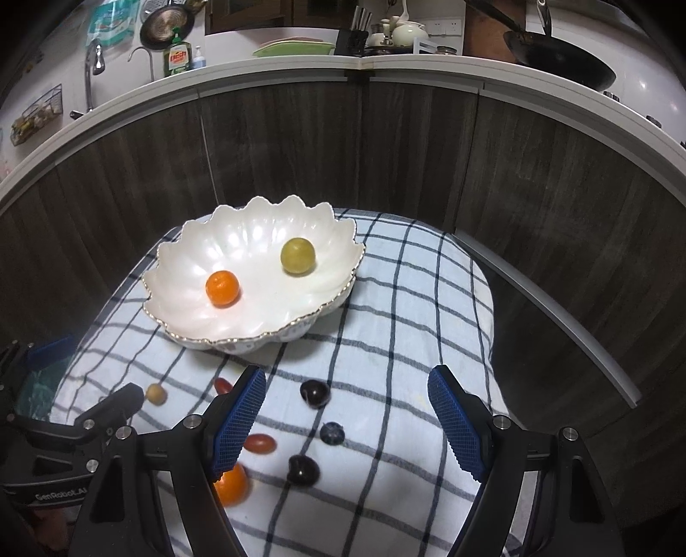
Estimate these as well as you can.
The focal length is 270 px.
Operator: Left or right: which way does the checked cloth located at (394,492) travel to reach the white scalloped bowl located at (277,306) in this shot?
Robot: left
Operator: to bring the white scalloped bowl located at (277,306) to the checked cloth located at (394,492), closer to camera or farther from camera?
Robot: closer
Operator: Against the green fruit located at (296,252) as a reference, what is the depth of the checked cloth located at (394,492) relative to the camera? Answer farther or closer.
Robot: closer
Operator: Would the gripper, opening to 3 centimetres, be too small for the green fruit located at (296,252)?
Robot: yes
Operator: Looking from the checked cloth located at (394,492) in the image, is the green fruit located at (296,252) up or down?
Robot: up
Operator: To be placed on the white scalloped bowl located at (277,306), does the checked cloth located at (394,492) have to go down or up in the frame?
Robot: up
